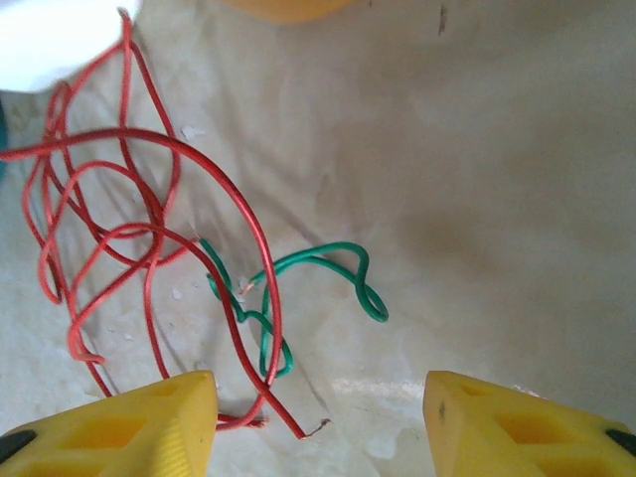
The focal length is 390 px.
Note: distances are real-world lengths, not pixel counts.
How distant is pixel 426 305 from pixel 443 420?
50 millimetres

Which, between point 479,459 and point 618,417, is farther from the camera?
point 618,417

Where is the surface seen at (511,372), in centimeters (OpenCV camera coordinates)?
(5.7, 3.8, 11.5)

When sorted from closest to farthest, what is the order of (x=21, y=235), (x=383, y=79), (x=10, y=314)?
(x=383, y=79)
(x=21, y=235)
(x=10, y=314)

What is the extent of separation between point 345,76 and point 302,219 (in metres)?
0.053

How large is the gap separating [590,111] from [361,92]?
6.6 cm

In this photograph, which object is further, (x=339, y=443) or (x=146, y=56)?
(x=146, y=56)

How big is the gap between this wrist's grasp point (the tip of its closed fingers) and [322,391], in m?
0.064

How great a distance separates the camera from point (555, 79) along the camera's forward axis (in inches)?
3.99

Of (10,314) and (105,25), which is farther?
(10,314)

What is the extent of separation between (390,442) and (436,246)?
73 mm

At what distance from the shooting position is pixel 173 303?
0.196 metres

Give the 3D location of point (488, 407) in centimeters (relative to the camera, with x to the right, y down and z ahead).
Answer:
(3.1, 3.0, 7.1)

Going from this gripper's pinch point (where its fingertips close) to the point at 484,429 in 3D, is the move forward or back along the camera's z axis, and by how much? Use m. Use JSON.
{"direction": "back", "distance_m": 0.029}

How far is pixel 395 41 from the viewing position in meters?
0.122

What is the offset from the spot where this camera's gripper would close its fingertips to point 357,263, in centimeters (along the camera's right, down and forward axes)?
(1.3, -2.8, 4.5)

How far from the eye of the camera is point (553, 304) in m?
0.108

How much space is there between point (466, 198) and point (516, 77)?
0.035 metres

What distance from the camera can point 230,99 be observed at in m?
0.161

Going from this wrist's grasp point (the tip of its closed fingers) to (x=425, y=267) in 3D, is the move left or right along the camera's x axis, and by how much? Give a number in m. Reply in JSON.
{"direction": "right", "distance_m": 0.034}

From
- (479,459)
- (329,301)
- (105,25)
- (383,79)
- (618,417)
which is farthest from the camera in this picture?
(105,25)

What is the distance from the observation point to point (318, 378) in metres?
0.153

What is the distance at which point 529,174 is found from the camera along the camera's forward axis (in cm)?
10.7

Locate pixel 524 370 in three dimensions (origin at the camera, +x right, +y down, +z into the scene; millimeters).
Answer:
(60, 37, 113)

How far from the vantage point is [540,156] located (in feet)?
0.346

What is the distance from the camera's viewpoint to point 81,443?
2.52 inches

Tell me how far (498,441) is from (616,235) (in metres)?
0.069
